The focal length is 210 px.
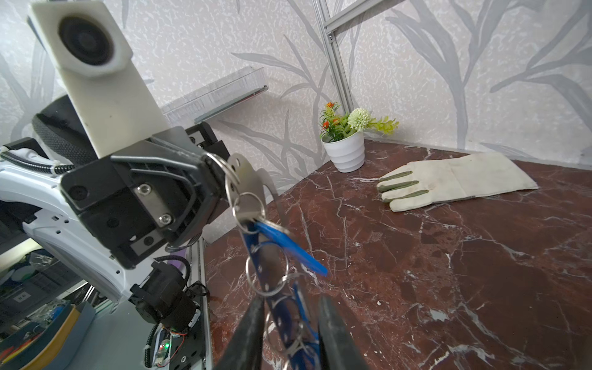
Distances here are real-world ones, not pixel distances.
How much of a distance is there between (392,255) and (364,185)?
237 mm

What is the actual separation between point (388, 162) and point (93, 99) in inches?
25.79

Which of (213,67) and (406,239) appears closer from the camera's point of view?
(406,239)

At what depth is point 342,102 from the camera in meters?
0.831

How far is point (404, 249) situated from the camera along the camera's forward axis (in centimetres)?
38.6

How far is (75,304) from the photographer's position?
1.970 feet

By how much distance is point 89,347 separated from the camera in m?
0.544

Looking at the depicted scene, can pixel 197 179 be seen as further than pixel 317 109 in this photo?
No

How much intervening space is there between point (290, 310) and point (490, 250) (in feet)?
1.313

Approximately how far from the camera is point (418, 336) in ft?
0.922

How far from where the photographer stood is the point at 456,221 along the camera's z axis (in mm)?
386

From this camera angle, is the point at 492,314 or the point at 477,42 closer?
the point at 492,314

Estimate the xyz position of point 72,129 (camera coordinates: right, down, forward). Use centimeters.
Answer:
(-18.3, -4.5, 17.5)

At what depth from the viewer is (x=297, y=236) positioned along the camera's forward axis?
1.786 ft

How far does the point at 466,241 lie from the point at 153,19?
33.38 inches

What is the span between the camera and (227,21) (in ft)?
2.015

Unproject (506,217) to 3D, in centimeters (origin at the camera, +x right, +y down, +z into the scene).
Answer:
(37.0, 5.0, 35.3)

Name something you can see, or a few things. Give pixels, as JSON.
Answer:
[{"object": "key ring", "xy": [263, 215]}, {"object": "keys", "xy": [288, 247]}]
